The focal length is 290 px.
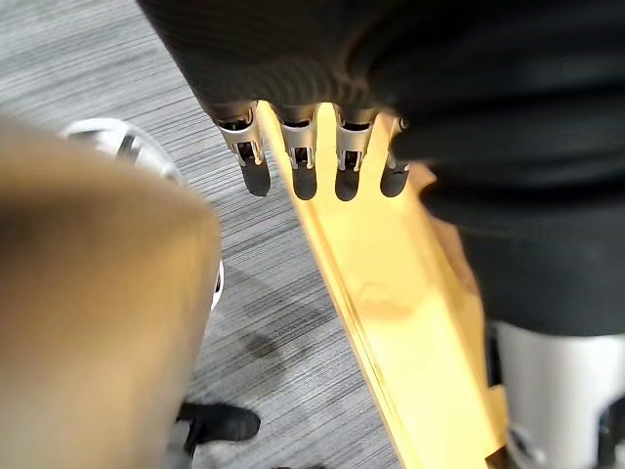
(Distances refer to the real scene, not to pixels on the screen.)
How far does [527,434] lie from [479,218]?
60 millimetres

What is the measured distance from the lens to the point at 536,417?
0.073 meters

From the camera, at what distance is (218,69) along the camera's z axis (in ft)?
0.246

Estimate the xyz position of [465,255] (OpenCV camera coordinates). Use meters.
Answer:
(0.034, 0.003, 0.071)

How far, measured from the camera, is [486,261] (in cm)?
6.3

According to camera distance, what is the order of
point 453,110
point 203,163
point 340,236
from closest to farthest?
1. point 453,110
2. point 340,236
3. point 203,163

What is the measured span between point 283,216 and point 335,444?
0.498 metres

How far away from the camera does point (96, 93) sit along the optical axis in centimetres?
51.8

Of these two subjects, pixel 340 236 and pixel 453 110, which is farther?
pixel 340 236

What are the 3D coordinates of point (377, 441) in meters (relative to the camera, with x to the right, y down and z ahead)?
(0.123, 0.437, 0.660)

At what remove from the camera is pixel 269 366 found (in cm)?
59.8

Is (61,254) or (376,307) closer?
(61,254)

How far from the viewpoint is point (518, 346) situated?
0.066m

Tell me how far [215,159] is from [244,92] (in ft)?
1.717

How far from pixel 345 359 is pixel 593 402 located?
1.991 feet

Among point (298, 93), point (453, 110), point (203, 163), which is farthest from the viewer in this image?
point (203, 163)

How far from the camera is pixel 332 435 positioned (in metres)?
0.636

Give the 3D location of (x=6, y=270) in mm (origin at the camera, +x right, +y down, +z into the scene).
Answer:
(-89, 7, 82)

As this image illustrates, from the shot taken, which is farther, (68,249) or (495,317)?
(68,249)

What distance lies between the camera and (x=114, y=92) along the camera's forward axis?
523mm

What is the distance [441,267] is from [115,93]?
0.633m

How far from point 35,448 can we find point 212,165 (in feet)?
1.765

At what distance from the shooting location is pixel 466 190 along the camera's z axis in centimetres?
6.1
